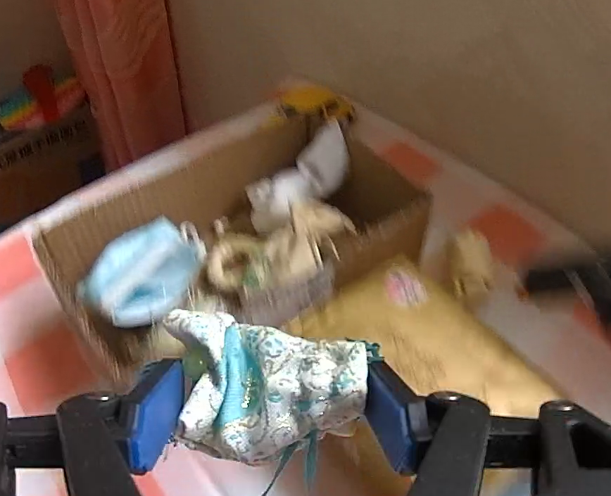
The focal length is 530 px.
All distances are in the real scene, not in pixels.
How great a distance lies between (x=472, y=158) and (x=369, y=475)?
0.320 metres

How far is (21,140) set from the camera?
2.891 ft

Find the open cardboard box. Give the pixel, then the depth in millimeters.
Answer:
(79, 268), 338 millimeters

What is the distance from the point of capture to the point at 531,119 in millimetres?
390

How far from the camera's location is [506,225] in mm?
402

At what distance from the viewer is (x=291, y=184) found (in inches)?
14.64

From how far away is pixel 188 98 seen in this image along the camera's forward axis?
0.909m

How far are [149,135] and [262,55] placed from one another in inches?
12.78

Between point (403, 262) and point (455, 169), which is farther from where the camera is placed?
point (455, 169)

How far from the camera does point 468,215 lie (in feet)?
1.354

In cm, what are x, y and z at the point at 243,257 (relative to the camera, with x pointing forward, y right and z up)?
(37.8, -4.4, -0.7)

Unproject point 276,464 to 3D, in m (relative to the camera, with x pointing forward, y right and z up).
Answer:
(0.273, -0.015, -0.120)

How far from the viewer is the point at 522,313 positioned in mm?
341

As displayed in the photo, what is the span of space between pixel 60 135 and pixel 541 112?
2.846ft

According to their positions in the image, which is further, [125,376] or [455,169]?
[455,169]

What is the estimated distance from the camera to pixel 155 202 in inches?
14.03

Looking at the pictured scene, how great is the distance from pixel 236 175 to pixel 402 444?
1.024 feet

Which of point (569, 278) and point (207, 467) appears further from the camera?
point (207, 467)
